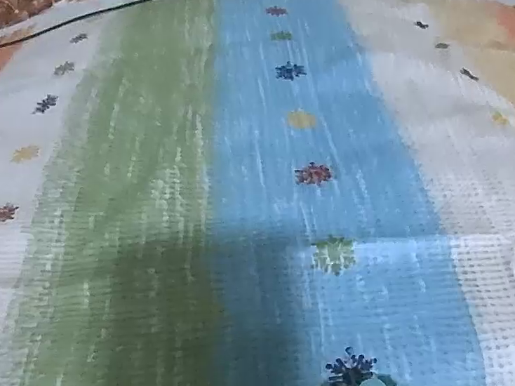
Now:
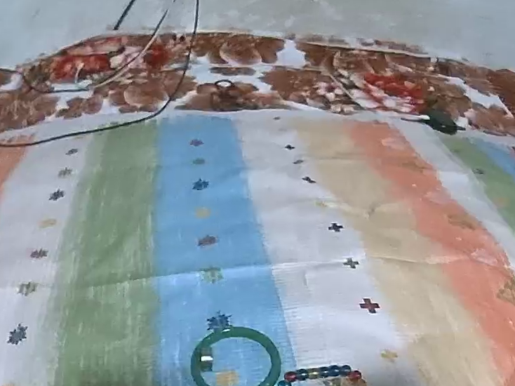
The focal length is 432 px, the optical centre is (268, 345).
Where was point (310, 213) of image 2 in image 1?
[488, 132]
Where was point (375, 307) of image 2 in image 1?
out of view
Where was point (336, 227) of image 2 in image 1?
out of view
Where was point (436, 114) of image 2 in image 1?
out of view
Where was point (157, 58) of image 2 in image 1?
out of view
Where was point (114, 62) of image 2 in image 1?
out of view
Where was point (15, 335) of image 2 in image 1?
out of view
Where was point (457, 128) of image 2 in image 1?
out of view
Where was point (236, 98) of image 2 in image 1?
out of view
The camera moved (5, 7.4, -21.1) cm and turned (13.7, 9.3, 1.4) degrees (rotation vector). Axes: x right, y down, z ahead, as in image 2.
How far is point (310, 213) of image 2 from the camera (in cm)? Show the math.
Match in image 1: (488, 132)
Lens distortion: too large to triangulate
Depth ≈ 48.8 cm
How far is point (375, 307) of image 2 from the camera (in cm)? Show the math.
Match in image 1: out of view, so can't triangulate
Depth ≈ 40.1 cm
